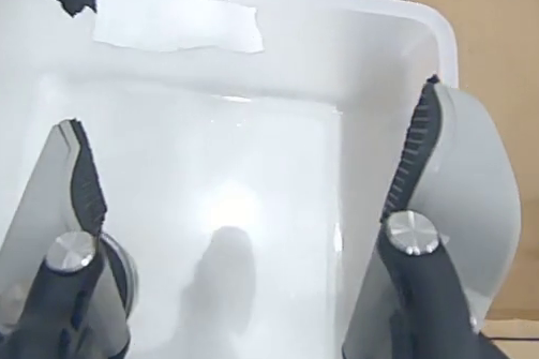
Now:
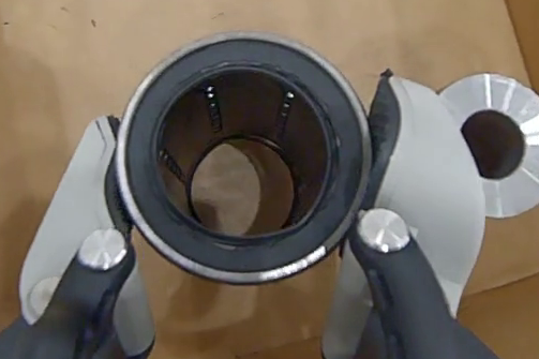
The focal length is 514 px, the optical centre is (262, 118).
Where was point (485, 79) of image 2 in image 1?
out of view
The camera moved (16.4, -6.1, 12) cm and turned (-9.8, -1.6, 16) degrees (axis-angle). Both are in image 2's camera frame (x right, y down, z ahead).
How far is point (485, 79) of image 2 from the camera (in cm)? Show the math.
In image 1: out of view, so can't triangulate
Depth by eye ≈ 13.4 cm
